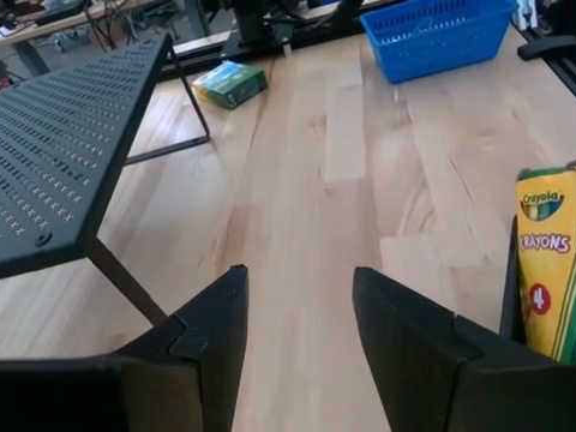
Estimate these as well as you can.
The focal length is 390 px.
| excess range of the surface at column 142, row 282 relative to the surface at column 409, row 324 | 28 centimeters. |
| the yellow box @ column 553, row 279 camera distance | 19 centimeters. |
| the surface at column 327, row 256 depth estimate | 32 centimeters. |
